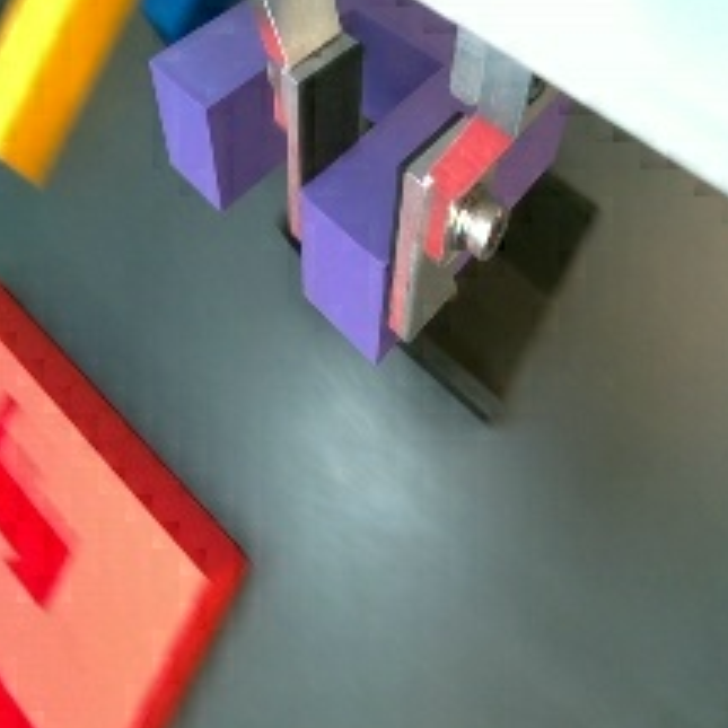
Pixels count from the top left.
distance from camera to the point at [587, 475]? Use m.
0.265 meters
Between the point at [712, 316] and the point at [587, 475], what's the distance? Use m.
0.082 meters
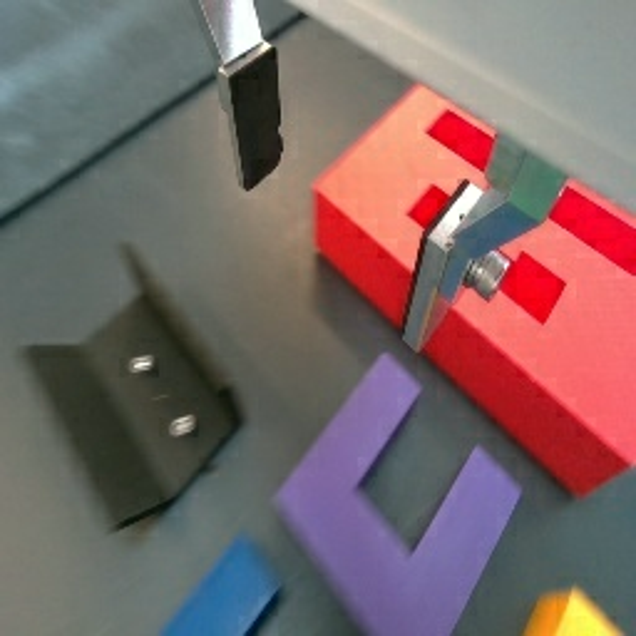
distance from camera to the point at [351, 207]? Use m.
0.279 meters
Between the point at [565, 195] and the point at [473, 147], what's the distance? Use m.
0.076 meters
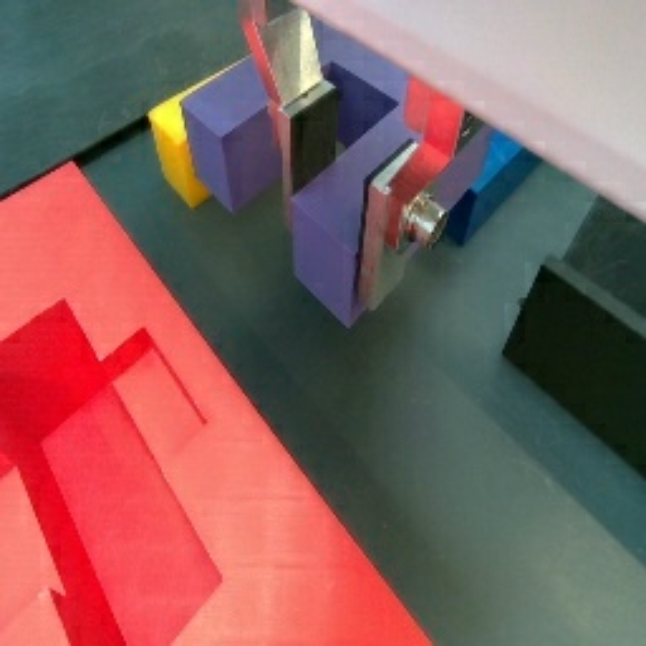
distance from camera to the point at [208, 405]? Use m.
0.126 meters
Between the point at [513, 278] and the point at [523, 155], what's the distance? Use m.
0.064 meters
